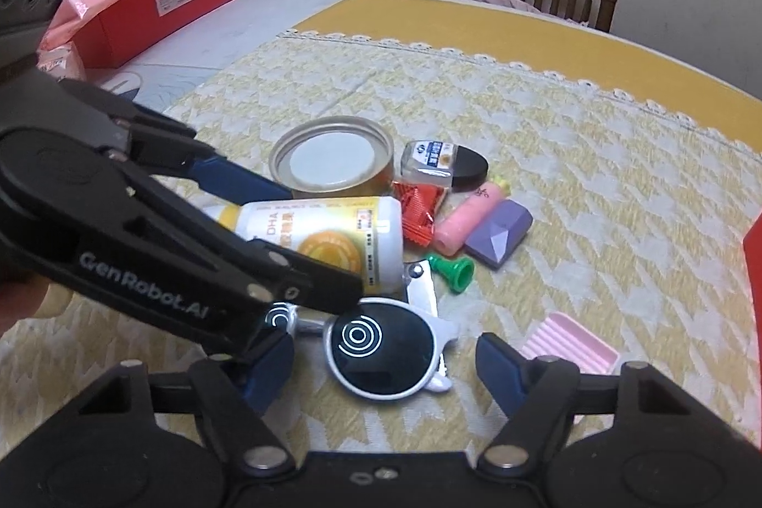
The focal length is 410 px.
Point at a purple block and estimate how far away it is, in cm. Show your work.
Position in the image: (501, 232)
Edge pixels: (483, 220), (517, 246)
Span in pixels = sqrt((517 - 483)**2 + (246 - 220)**2) = 43 px
Physical span ~ 2.2 cm
Depth = focal length * physical span / span in pixels = 410 * 2.2 / 43 = 21.0 cm
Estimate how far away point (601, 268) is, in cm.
20.4
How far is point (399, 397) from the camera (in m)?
0.158
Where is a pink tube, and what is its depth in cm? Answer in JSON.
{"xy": [449, 234], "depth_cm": 20.7}
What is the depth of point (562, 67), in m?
0.357
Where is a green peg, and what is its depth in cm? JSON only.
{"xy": [458, 272], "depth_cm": 19.6}
